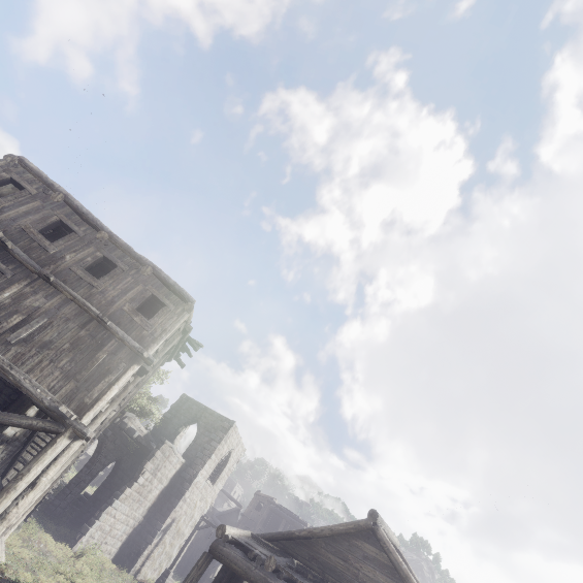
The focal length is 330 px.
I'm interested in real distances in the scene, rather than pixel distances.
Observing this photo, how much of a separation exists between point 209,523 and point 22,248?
2296 cm

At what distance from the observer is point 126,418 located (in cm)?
2334

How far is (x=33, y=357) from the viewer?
10.6 metres

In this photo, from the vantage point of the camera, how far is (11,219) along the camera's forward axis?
12202mm

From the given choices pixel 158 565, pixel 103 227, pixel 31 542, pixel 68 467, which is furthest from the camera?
pixel 158 565

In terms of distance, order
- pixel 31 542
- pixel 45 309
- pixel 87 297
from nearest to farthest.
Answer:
pixel 45 309
pixel 87 297
pixel 31 542

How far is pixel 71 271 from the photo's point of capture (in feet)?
40.4

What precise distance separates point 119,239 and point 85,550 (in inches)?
719

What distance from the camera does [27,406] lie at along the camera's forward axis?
461 inches

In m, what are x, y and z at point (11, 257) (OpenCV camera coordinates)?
(-9.63, -1.16, 11.66)

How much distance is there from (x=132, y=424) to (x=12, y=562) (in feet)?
35.7

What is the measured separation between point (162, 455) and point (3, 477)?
8981mm

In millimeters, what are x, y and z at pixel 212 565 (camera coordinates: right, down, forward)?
(-8191, 28433, 34139)

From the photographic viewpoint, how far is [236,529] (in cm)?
1283

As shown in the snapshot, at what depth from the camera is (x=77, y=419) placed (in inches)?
409

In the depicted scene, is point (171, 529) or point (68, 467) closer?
point (68, 467)

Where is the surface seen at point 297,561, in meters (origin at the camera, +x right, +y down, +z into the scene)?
(0.25, 10.48, 12.69)

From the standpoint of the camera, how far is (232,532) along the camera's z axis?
1244cm

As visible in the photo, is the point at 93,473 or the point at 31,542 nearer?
the point at 31,542

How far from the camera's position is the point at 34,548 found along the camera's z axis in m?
15.9

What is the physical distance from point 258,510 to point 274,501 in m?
3.64

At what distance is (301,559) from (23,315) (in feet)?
43.9

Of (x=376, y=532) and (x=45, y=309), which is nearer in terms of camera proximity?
(x=45, y=309)
